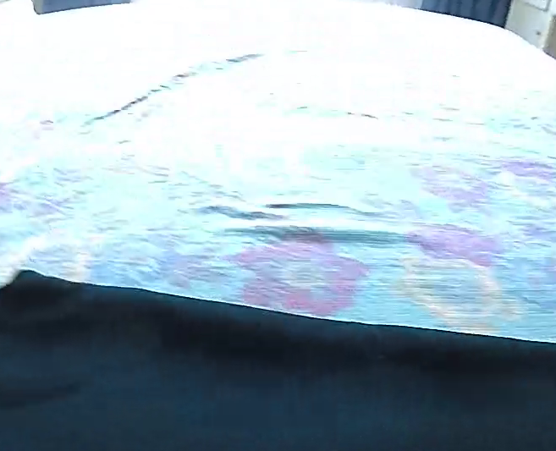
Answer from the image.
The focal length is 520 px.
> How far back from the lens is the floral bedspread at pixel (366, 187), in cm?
39.4 centimetres.
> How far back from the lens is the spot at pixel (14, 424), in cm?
18.9 centimetres.
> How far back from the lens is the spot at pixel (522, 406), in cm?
20.5 centimetres.
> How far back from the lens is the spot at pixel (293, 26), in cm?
98.3 centimetres.
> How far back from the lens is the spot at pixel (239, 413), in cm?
19.9 centimetres.
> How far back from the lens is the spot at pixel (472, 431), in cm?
19.4 centimetres.
